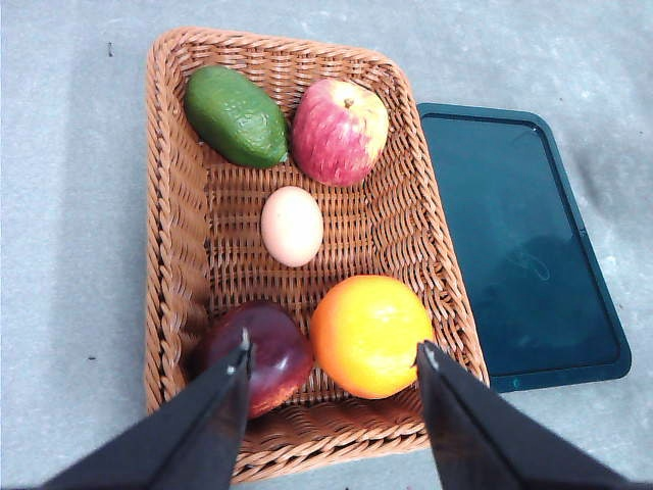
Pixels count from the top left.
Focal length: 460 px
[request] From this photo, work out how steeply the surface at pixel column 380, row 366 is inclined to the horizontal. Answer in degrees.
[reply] 29 degrees
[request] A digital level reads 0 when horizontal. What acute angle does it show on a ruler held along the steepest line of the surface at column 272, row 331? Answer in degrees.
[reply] 7 degrees
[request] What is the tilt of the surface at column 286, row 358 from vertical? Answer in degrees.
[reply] 70 degrees
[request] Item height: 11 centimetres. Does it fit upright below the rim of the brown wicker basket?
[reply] no
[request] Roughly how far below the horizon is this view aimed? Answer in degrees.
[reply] 62 degrees
